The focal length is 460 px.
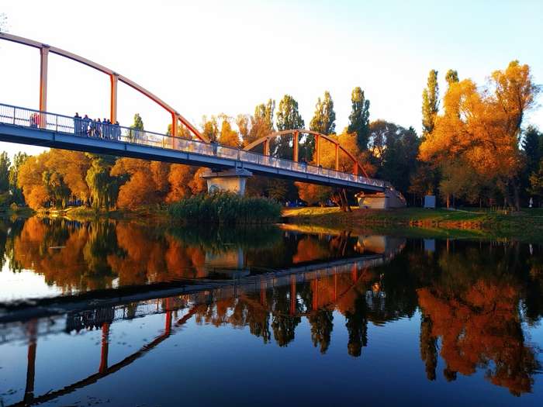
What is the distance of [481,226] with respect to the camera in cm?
4594

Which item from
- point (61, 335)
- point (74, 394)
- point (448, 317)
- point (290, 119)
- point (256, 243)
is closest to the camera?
point (74, 394)

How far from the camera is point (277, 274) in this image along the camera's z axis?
15.8m

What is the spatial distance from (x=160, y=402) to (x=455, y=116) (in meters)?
48.1

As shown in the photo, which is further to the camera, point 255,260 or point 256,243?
point 256,243

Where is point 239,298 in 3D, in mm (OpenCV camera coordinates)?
(-808, 2375, 11562)

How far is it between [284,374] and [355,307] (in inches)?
180

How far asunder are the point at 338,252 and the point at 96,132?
19842mm

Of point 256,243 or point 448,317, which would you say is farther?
point 256,243

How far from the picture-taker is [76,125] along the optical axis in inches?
1229

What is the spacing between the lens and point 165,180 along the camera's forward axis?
6338cm

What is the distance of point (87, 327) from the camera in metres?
8.73

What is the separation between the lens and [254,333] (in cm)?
873

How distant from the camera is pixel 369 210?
59844 mm

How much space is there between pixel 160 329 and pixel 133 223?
135ft

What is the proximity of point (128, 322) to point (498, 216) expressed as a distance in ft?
148

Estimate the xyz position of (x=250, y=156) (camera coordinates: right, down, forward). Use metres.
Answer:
(-2.06, -4.67, 46.22)

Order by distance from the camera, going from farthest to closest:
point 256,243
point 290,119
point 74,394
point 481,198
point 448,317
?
point 290,119 > point 481,198 > point 256,243 > point 448,317 > point 74,394

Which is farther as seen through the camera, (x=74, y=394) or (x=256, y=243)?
(x=256, y=243)

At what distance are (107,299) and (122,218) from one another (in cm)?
5438

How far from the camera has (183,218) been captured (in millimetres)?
46500

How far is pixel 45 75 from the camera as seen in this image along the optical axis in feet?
111

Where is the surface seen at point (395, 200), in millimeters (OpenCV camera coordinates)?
(17186, -431, 64000)
